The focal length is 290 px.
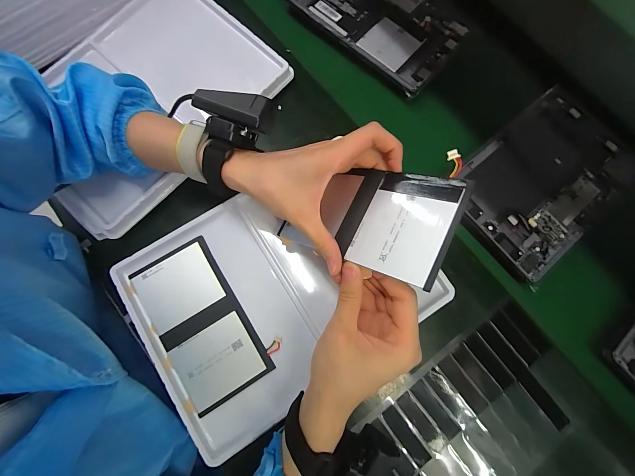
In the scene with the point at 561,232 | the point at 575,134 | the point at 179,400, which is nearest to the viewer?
the point at 179,400

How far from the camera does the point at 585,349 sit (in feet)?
1.13

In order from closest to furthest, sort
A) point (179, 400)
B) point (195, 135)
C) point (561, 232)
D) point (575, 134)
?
point (195, 135) < point (179, 400) < point (561, 232) < point (575, 134)

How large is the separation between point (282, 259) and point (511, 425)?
1.078 ft

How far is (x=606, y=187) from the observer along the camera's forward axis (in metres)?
0.39

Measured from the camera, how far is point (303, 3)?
430 mm

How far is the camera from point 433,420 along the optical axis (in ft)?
1.09

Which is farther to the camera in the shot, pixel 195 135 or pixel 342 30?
pixel 342 30

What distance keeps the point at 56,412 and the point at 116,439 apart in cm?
6.3

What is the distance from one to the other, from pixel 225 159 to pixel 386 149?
5.65 inches

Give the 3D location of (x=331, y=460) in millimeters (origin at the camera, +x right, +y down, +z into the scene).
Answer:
(12, 182, 234)

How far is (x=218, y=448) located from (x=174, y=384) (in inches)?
3.15

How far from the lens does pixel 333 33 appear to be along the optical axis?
1.374 feet

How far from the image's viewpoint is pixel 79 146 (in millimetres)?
293

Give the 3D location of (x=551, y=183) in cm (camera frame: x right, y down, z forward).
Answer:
(31.8, -7.4, 38.9)

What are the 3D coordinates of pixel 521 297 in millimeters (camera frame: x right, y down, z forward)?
(260, 75, 365)

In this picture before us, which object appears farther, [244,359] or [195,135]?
[244,359]

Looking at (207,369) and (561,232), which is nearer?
(207,369)

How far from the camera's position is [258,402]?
12.06 inches

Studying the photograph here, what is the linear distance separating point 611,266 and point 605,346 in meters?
0.10

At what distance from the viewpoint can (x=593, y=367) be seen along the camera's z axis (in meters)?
0.34

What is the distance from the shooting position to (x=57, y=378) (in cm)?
19.7

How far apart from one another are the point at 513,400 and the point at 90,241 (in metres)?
0.55
